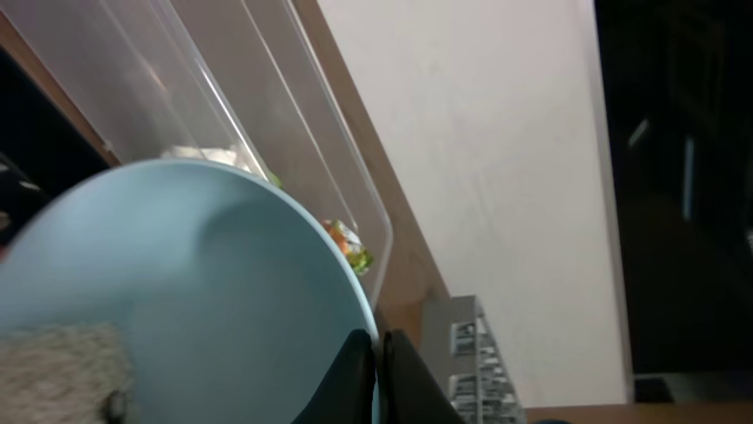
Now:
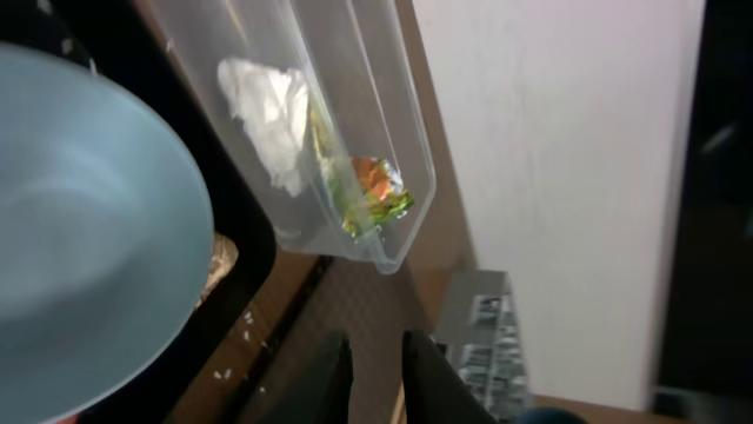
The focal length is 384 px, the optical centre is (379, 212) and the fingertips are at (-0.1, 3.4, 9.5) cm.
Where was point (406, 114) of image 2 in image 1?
[351, 168]
